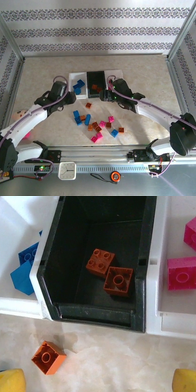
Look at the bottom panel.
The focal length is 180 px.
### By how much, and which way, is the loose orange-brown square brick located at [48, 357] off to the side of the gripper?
6.6 centimeters to the left

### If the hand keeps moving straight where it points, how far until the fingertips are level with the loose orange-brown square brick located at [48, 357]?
Approx. 12.3 centimeters

